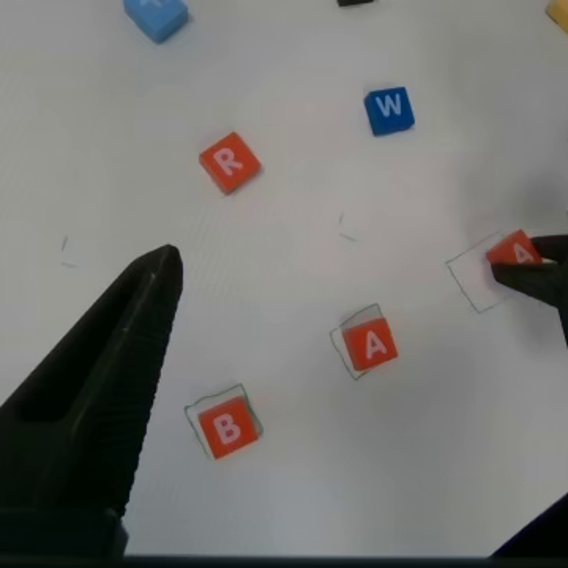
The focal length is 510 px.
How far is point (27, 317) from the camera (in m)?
0.312
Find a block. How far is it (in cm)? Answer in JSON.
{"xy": [387, 103], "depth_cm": 37.6}
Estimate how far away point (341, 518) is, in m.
0.349
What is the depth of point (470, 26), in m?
0.422
